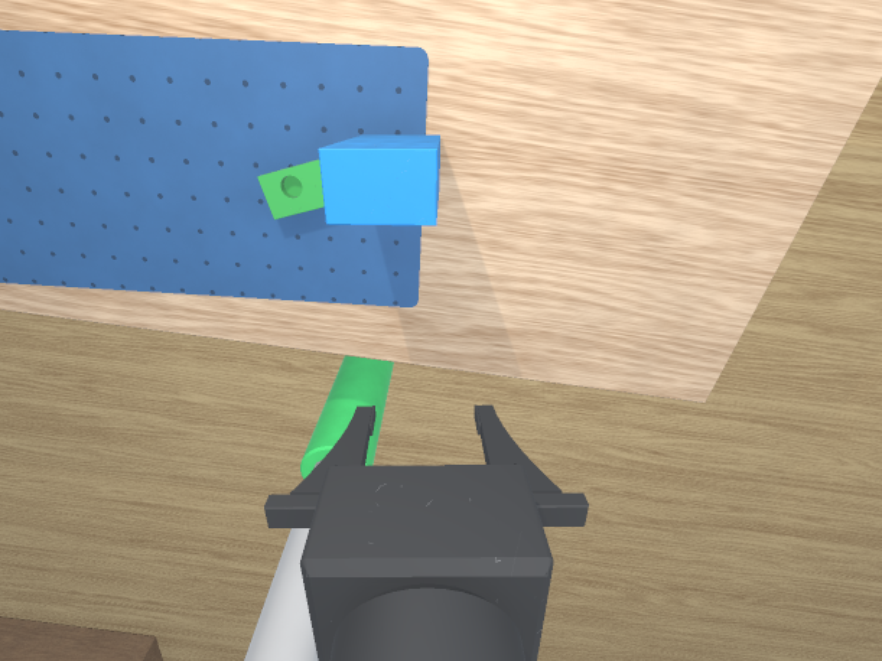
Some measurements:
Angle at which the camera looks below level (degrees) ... 62
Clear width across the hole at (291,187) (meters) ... 0.020
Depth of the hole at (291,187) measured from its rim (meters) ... 0.009
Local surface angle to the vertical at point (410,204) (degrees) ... 90
